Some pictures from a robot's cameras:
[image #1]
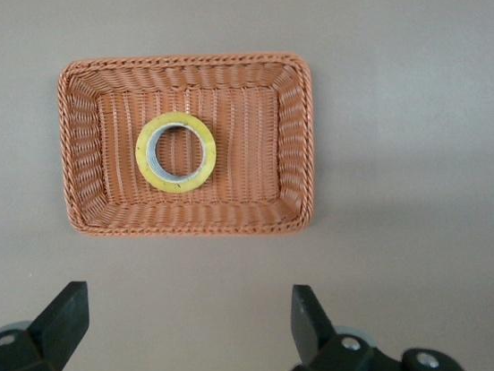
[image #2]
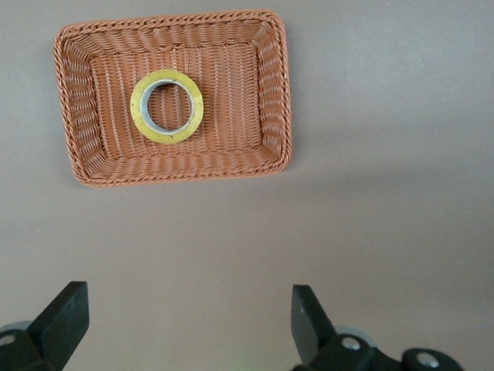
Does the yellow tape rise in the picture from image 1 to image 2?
yes
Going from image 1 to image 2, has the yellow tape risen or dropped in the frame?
risen
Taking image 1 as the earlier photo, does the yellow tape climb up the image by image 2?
yes
